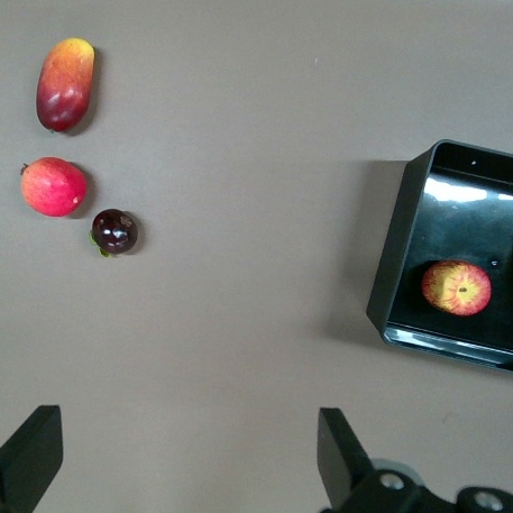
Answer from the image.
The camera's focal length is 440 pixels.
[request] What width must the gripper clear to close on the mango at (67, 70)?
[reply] I'd say 2.5 inches.
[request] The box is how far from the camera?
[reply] Roughly 23.0 inches.
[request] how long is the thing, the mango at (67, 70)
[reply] Best guess, 4.6 inches.
